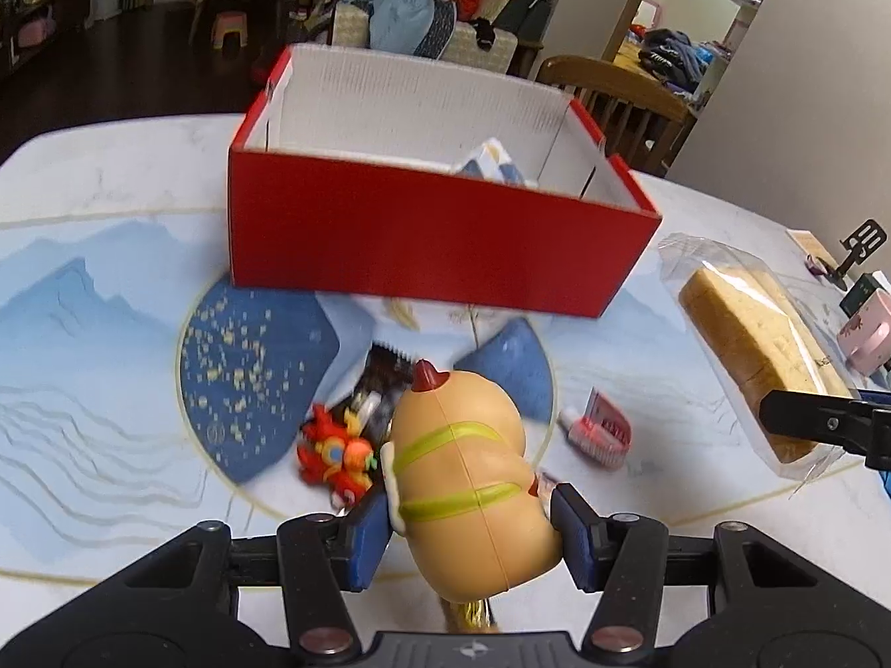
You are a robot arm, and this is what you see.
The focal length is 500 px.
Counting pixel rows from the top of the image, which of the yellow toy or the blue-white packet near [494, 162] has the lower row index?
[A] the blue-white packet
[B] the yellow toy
A
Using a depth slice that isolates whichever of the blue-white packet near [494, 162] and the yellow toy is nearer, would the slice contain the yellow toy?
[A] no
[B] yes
B
